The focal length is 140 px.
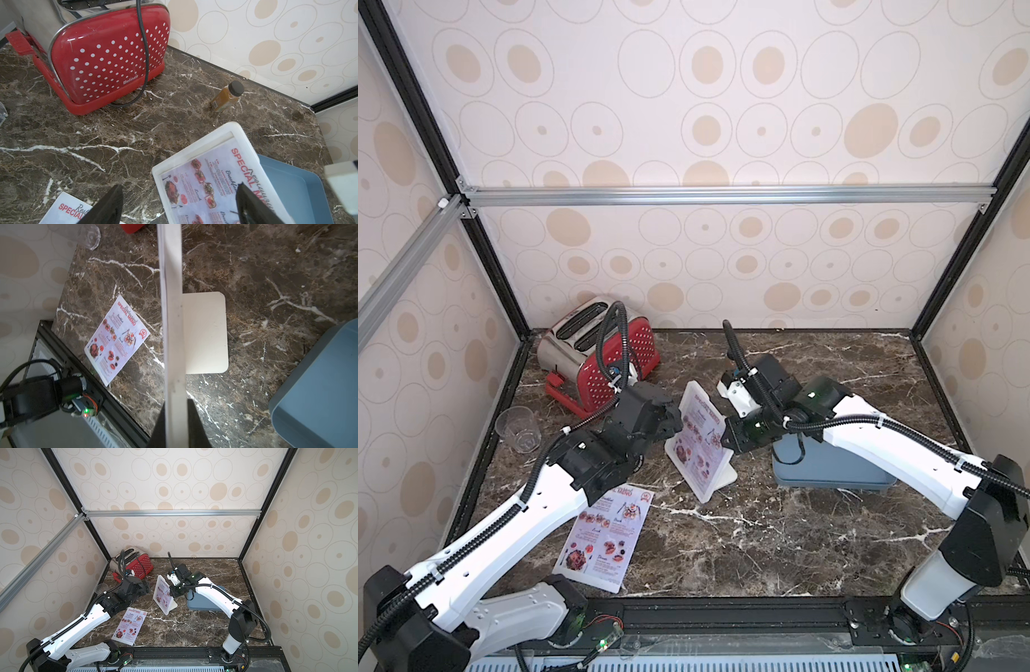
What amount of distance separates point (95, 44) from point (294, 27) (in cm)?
57.3

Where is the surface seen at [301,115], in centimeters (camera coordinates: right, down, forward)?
(54.5, 1.7, 60.8)

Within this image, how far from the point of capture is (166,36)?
1.072 feet

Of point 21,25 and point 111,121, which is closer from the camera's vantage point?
point 21,25

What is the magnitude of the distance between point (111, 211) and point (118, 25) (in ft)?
0.77

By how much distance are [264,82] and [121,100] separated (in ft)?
2.02

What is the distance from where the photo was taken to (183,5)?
0.44 meters

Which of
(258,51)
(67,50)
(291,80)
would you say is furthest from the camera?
(291,80)

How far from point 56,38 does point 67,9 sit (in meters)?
0.04

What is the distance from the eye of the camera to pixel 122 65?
0.918 ft

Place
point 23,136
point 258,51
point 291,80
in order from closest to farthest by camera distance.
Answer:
point 23,136, point 258,51, point 291,80

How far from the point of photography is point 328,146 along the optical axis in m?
0.62

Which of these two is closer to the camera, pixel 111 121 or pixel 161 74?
pixel 111 121

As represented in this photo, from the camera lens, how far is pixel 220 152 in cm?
19.9

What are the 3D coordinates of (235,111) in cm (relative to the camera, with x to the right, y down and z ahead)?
(19.6, -0.2, 48.4)

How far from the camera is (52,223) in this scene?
0.23 m

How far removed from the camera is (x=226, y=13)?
0.44m

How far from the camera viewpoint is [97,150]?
0.30m

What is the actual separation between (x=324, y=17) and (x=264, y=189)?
1.776 ft

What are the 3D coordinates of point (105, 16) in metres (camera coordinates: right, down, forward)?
(-0.109, -0.133, 0.206)

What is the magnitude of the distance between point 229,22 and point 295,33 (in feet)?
0.71

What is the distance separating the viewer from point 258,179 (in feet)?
0.53

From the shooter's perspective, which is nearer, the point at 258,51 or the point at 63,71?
the point at 63,71
